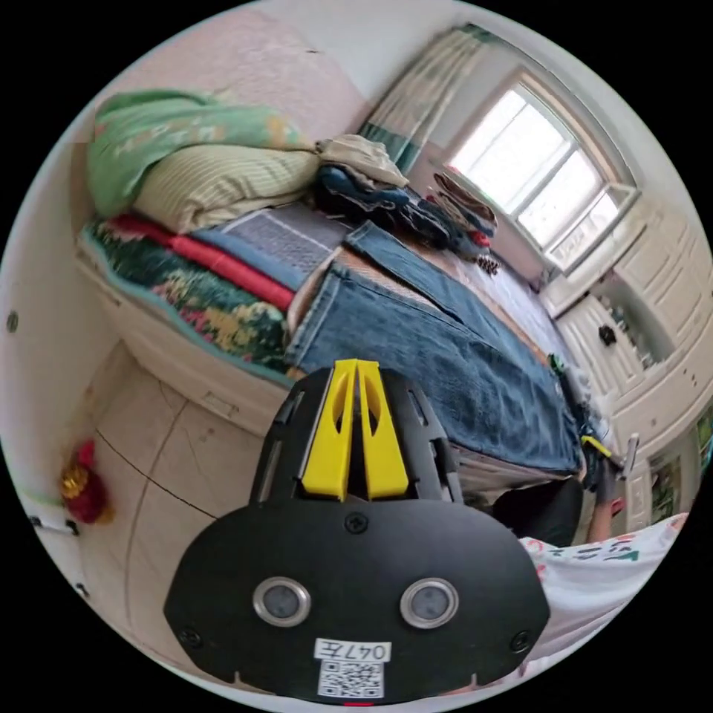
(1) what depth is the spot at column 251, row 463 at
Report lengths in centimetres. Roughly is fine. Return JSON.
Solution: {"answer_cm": 79}
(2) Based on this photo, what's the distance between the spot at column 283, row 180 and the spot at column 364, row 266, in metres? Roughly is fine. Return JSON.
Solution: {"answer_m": 0.37}
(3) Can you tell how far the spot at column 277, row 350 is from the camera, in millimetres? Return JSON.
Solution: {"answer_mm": 324}
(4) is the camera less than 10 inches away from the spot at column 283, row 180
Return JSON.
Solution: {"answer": false}
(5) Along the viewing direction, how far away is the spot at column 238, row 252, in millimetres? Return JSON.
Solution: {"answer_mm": 336}
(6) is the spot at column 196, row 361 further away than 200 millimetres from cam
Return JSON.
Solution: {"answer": true}
